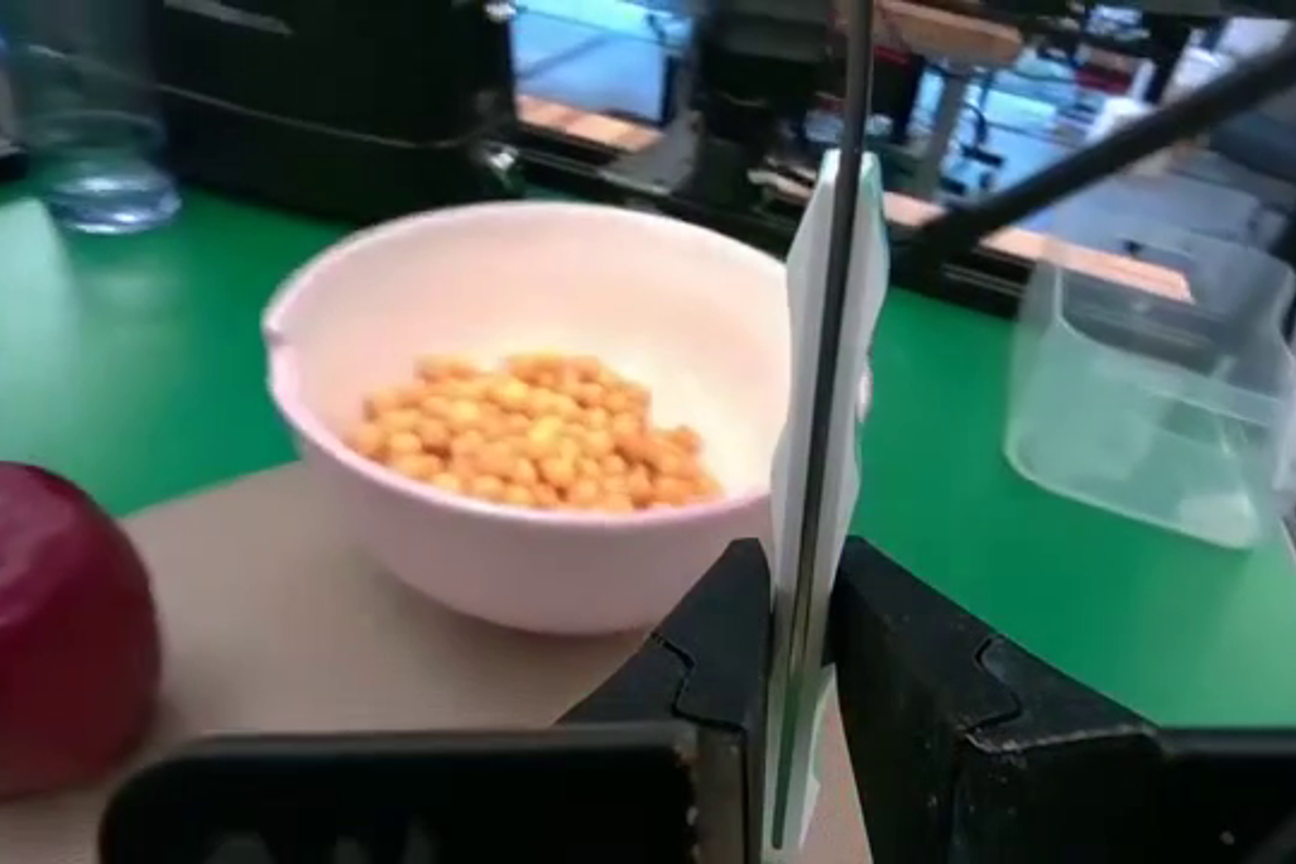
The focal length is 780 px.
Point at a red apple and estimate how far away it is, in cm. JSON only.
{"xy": [56, 632], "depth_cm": 16.9}
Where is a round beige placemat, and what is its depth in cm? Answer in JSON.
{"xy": [313, 649], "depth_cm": 24.6}
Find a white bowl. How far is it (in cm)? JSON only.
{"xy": [488, 279], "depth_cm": 30.7}
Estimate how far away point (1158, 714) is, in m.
0.28
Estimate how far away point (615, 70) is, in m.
3.53
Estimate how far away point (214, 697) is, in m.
0.23
